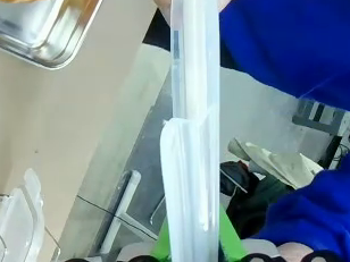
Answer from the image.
Tell me the distance from the viewpoint to point 62,209. Use metres. Reply in plain English.
The photo places point 62,209 at a depth of 0.57 m.
Tell me the distance from the viewpoint to point 139,198. Use metres. Reply in plain English.
The photo places point 139,198 at a depth of 2.15 m.
Tell me the distance from the viewpoint to point 99,90. Use metres. Reply in plain English.
The photo places point 99,90 at a depth of 0.54 m.
